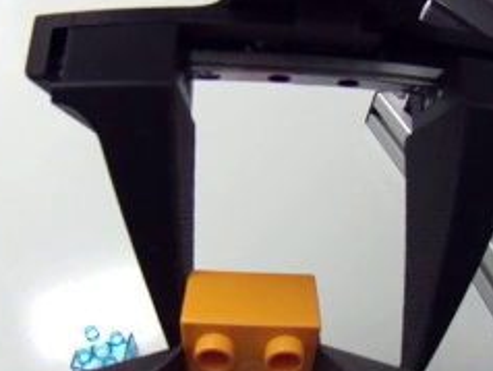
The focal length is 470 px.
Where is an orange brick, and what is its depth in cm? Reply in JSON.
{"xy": [251, 326], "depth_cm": 10.6}
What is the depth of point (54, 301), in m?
0.297
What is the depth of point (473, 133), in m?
0.104
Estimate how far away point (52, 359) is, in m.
0.272
